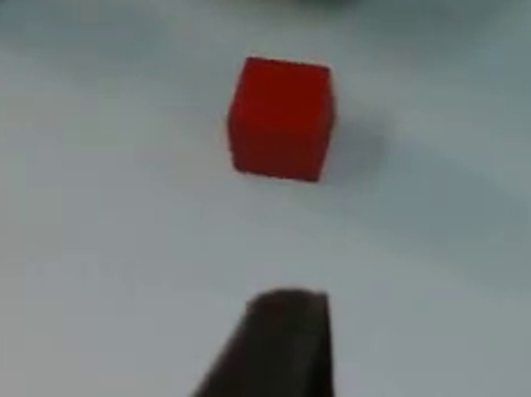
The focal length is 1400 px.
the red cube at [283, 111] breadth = 0.033 m
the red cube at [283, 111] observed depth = 0.451 m
